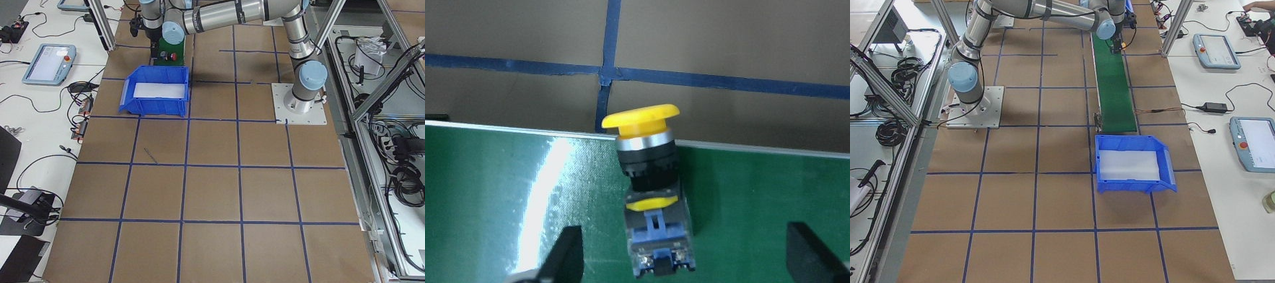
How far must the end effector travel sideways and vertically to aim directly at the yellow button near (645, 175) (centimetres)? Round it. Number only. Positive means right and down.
(-2, -2)
